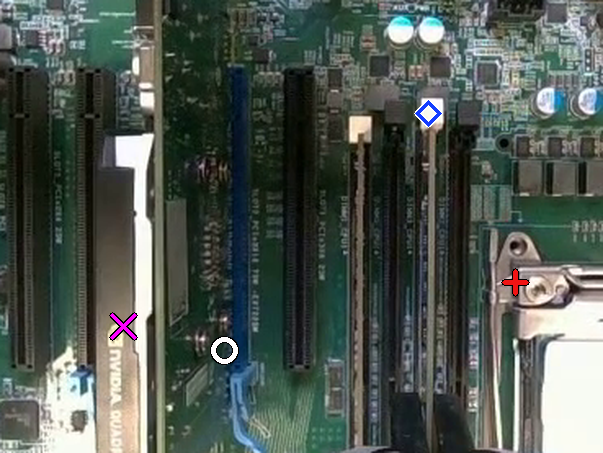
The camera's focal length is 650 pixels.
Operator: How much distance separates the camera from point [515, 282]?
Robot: Approx. 7.6 inches.
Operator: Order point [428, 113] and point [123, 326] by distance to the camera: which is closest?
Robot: Point [123, 326].
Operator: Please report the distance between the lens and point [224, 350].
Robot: Approx. 7.2 inches.
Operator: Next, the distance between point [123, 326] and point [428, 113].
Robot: Approx. 3.9 inches.
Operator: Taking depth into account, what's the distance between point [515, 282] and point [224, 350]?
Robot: Approx. 3.5 inches.
